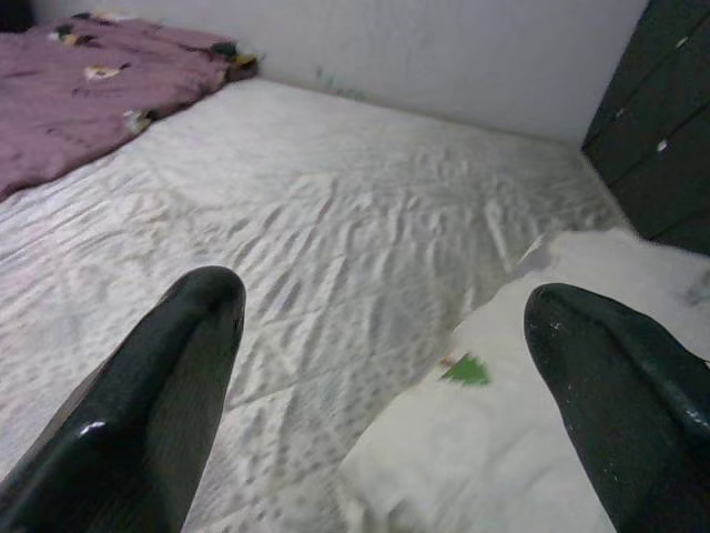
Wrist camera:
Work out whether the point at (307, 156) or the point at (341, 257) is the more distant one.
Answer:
the point at (307, 156)
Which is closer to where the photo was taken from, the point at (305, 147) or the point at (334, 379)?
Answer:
the point at (334, 379)
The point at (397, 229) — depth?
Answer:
32.0 inches
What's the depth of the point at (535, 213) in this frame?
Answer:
37.5 inches
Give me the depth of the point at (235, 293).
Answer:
3.9 inches
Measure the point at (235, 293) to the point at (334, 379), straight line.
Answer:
17.2 inches
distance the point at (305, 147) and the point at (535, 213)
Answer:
20.8 inches
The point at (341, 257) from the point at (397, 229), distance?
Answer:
5.8 inches
